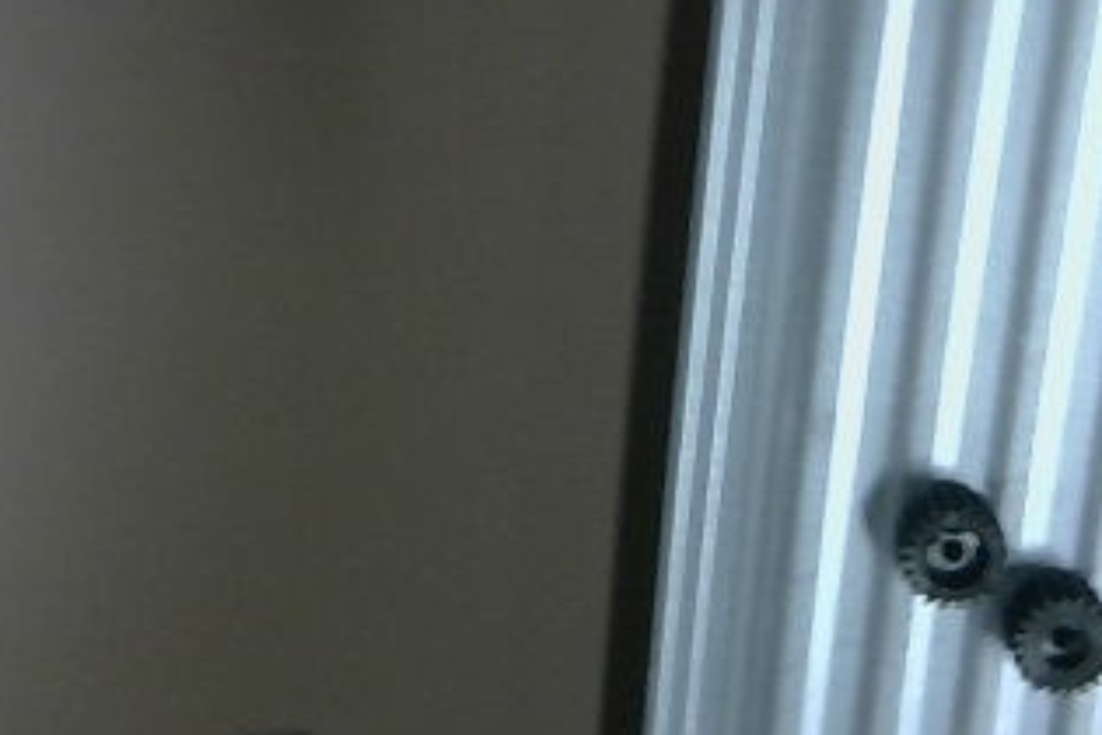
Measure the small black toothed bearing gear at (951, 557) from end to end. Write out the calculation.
True size ≈ 2.3 cm
Edge pixels: (951, 481), (951, 600)
Size in pixels = 600 − 481 = 119 px
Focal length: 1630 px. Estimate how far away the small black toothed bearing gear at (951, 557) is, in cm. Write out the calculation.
Depth = focal length × true size ÷ size in pixels = 1630 × 2.3 ÷ 119 = 31.5 cm
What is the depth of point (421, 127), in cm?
31.4
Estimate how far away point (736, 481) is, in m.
0.325
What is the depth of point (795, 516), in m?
0.326
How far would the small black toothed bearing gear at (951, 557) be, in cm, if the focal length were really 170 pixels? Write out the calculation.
Depth = focal length × true size ÷ size in pixels = 170 × 2.3 ÷ 119 = 3.3 cm
